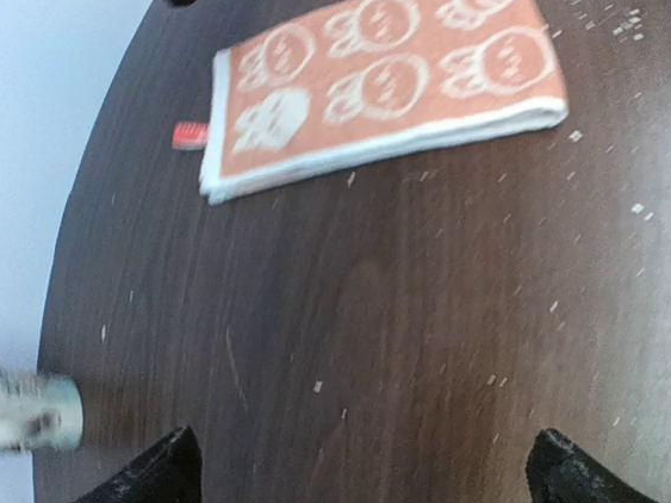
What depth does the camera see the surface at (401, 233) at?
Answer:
Roughly 21.4 centimeters.
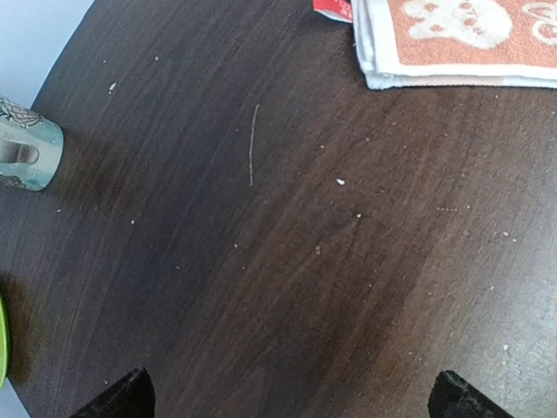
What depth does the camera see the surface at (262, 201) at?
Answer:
Roughly 19.7 centimeters.
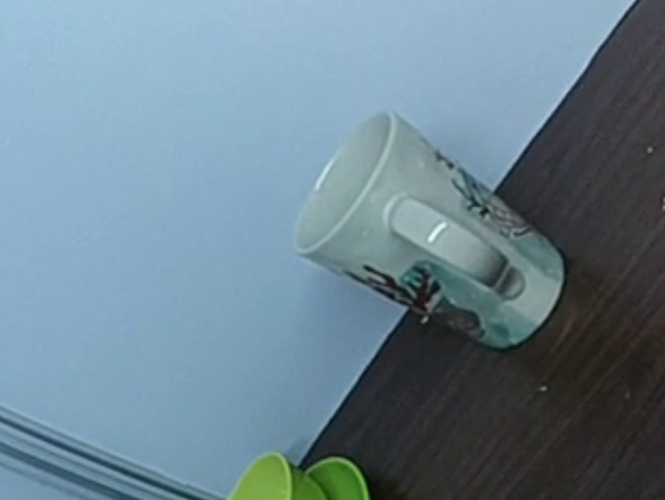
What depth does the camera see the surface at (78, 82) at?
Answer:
Roughly 47.0 centimeters.
